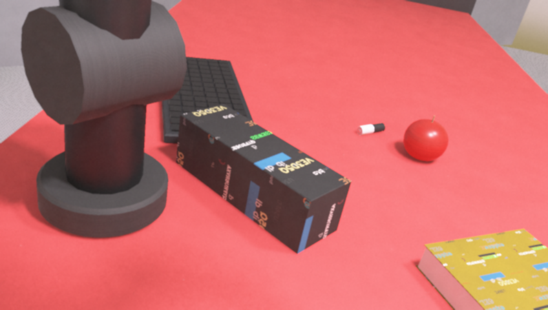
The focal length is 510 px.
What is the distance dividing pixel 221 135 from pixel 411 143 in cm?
30.3

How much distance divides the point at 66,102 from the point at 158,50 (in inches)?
3.51

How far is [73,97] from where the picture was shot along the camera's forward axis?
41.4 cm

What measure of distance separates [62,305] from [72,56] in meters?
0.202

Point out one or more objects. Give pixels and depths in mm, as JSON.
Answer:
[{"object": "battery", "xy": [371, 128], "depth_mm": 794}, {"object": "box", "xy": [262, 175], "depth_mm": 525}]

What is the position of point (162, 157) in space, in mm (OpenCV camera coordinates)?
(-140, 3, 637)

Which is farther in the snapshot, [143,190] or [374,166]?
[374,166]

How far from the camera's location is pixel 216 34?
1111mm

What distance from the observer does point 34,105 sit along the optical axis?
2174 millimetres

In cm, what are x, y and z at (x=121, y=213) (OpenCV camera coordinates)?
(-14.5, 5.5, 48.0)

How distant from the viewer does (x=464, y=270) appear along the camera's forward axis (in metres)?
0.497

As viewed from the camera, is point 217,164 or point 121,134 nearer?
point 121,134

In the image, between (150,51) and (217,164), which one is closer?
(150,51)

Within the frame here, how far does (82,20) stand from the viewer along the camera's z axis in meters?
0.408

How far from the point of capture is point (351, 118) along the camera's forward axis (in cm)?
84.3

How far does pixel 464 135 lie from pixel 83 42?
0.665m

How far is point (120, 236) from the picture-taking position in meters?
0.498

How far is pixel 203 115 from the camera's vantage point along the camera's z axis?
1.988ft
